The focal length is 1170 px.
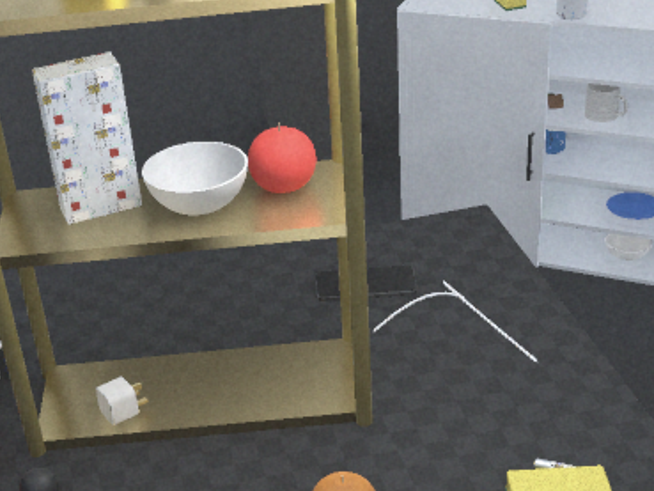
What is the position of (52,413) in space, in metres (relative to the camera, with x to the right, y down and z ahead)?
(-0.360, 0.221, 1.512)

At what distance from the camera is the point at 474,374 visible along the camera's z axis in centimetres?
156.6

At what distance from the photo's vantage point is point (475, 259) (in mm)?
1803

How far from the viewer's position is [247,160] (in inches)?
54.20

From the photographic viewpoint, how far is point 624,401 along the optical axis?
150.6 centimetres

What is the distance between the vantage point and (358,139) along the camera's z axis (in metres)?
1.277

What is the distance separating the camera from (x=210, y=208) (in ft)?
4.423

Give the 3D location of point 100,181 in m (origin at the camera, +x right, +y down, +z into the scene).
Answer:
(-0.266, -0.075, 1.364)

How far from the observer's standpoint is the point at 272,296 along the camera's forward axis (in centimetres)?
174.6

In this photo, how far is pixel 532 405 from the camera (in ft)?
4.949

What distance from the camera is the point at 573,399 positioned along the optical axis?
4.966ft
